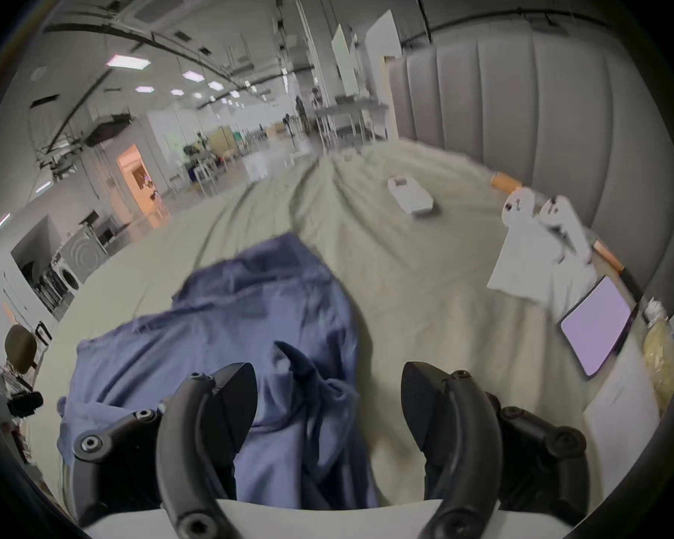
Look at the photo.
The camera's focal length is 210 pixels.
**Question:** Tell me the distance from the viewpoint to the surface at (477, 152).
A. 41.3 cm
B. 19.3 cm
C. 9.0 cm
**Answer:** A. 41.3 cm

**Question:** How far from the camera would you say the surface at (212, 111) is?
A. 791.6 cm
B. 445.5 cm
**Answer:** B. 445.5 cm

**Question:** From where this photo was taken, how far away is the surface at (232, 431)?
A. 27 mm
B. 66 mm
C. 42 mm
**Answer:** B. 66 mm

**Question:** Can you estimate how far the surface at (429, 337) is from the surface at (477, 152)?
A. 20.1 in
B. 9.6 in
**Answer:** A. 20.1 in

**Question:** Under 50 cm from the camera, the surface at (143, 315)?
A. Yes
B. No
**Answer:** A. Yes

